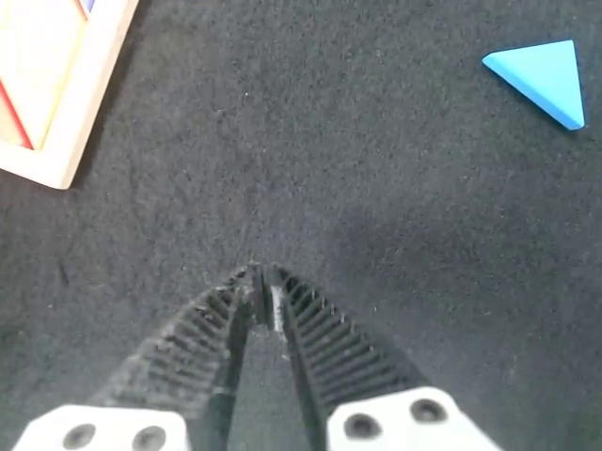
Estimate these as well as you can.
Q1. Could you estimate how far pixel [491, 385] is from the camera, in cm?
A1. I'd estimate 18.5 centimeters.

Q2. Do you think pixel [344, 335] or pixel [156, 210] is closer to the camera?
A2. That would be pixel [344, 335].

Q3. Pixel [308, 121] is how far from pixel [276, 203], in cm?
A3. They're about 3.6 centimeters apart.

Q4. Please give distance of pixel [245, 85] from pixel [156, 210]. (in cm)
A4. Around 6.1 centimeters.

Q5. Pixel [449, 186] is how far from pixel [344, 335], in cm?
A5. Estimated: 10.3 centimeters.

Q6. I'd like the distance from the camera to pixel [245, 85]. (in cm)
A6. Roughly 17.1 centimeters from the viewpoint.

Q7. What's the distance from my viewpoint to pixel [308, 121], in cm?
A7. Depth: 17.3 centimeters.

